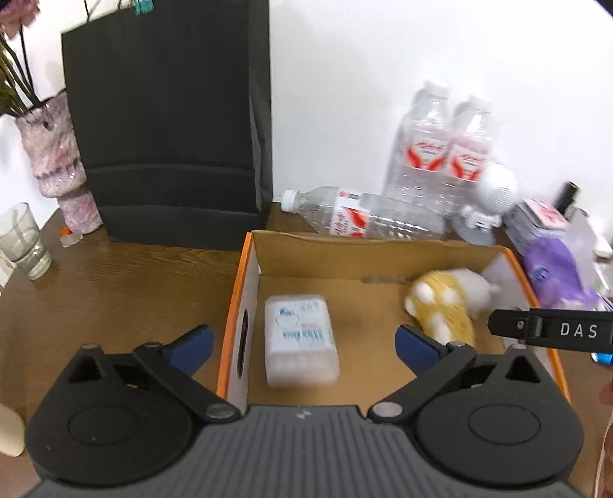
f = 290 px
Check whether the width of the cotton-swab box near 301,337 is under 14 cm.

Yes

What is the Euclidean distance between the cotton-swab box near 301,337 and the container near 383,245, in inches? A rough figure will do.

Approx. 5 in

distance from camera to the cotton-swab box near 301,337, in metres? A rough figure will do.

Approx. 0.25 m

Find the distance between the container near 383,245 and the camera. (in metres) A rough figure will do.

Approx. 0.31 m

